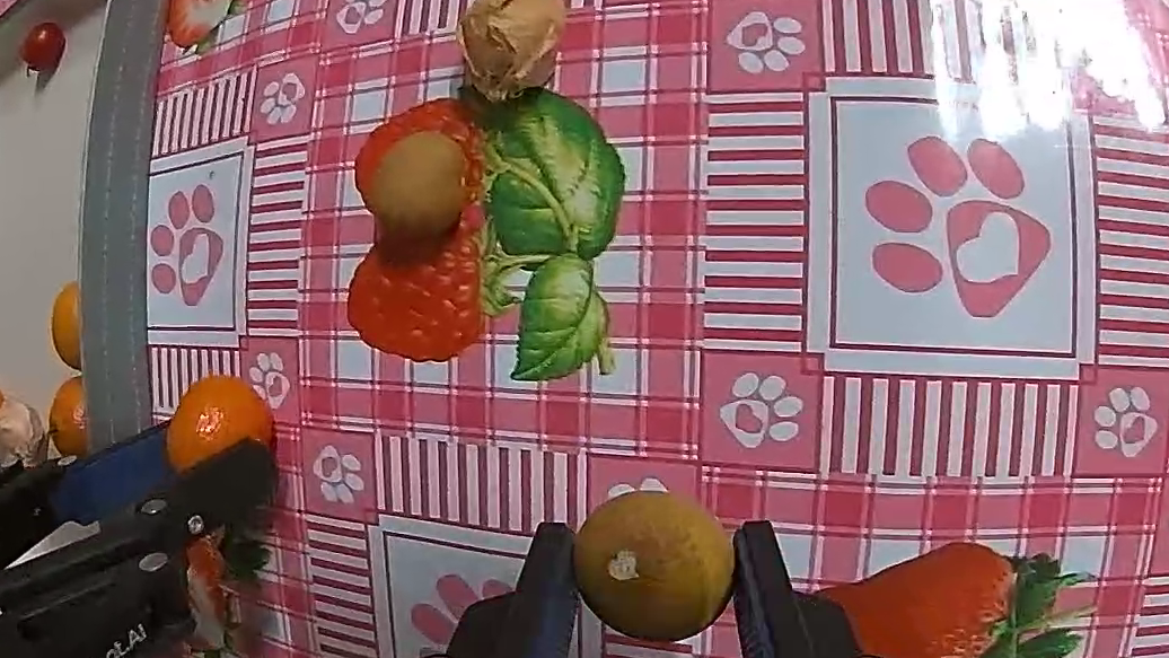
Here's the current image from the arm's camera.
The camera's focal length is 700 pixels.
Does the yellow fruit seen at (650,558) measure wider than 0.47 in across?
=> Yes
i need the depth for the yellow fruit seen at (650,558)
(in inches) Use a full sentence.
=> The depth of the yellow fruit seen at (650,558) is 4.1 in.
